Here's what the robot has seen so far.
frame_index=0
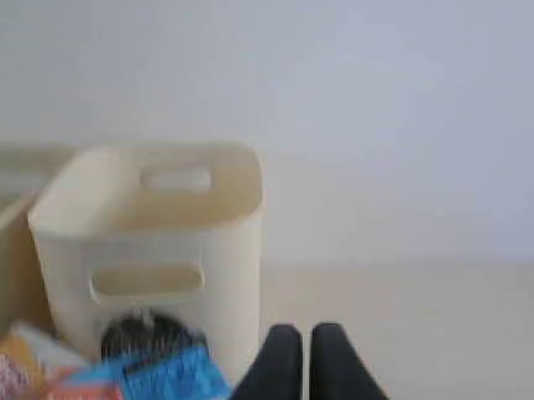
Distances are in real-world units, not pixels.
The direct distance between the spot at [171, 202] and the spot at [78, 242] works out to twenty-four centimetres.
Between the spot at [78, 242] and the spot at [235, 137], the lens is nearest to the spot at [78, 242].
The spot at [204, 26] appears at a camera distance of sixty-two centimetres.
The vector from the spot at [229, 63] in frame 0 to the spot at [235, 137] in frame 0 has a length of eight centimetres.
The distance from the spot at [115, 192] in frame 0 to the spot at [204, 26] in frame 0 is twenty centimetres.
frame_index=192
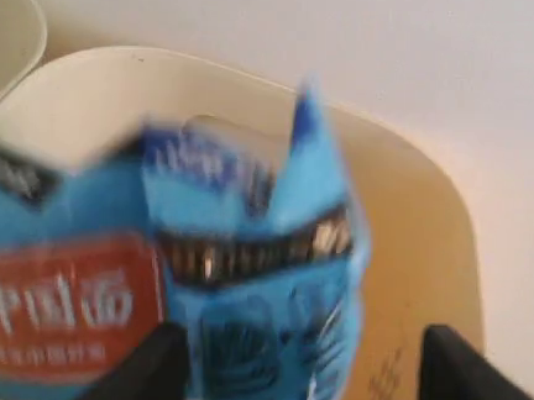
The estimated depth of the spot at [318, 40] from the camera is twenty-four centimetres.
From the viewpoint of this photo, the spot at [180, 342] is eleven centimetres away.
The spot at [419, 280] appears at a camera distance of twenty-four centimetres.
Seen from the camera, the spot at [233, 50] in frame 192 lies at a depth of twenty-six centimetres.
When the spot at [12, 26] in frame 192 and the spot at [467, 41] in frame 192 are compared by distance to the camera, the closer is the spot at [467, 41] in frame 192.
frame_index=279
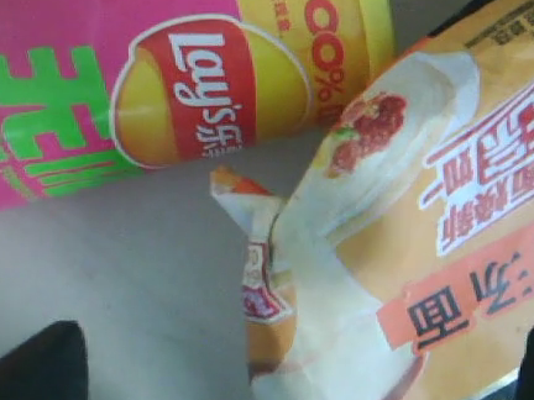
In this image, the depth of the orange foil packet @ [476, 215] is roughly fourteen centimetres.
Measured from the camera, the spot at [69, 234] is twenty-one centimetres away.
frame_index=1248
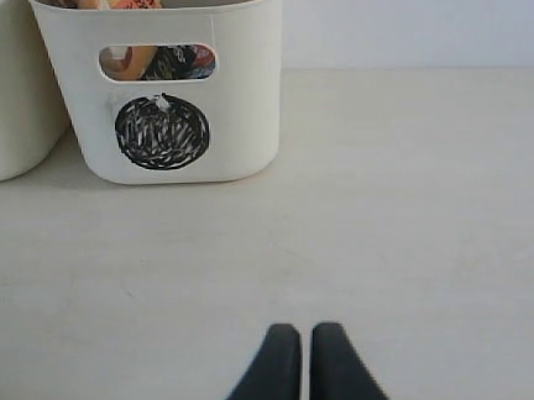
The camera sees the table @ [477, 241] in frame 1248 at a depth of forty-two centimetres.
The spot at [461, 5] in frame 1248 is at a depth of sixty-two centimetres.
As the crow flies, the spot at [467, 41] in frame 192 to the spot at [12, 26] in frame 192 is nineteen centimetres.
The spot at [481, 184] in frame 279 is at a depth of fourteen centimetres.
